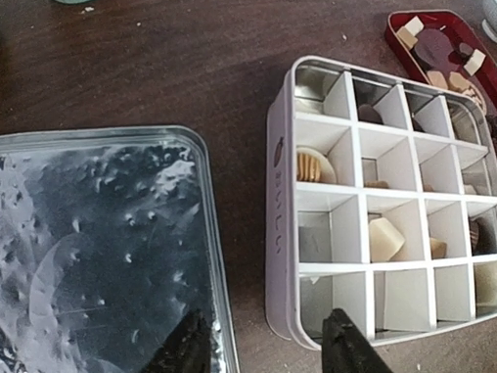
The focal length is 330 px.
**Suppose the photo fades out column by column, beginning on the left. Is the white divided box at (440, 172) gone before the middle of the picture?**
no

**If the camera swivels sideways, in which direction, left or right, does the white divided box at (440, 172) get centred before it is lost?**
right

